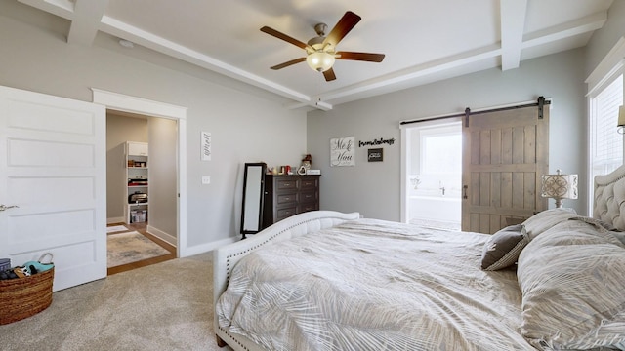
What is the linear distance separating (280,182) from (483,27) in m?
3.33

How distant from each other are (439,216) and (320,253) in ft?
15.3

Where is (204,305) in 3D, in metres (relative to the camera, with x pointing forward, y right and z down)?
(2.32, -0.98, 1.18)

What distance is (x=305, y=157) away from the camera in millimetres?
5461

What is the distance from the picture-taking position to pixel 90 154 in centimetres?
278

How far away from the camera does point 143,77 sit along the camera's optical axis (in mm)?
3236

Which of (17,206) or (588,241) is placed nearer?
(588,241)

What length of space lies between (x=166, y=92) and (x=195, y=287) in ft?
8.39

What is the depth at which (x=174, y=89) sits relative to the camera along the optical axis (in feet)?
11.6

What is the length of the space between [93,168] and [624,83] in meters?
4.84

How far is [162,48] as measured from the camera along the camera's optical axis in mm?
2699

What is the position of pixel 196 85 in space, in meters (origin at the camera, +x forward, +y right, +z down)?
(3.79, -1.72, -1.34)

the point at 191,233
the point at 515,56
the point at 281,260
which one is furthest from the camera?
the point at 191,233

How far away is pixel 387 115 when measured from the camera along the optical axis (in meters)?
4.40

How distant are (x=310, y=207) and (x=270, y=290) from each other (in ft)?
11.7

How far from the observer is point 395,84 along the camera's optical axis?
3.85 m

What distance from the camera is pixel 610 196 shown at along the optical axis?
164cm

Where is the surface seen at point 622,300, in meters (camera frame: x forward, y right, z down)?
(0.75, 0.91, 0.37)

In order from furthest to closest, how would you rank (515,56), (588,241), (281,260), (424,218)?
(424,218)
(515,56)
(281,260)
(588,241)

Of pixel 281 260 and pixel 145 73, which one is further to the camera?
pixel 145 73

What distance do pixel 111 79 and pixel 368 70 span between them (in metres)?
3.18

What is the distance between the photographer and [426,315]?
98 cm

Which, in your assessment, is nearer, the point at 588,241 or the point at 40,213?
the point at 588,241
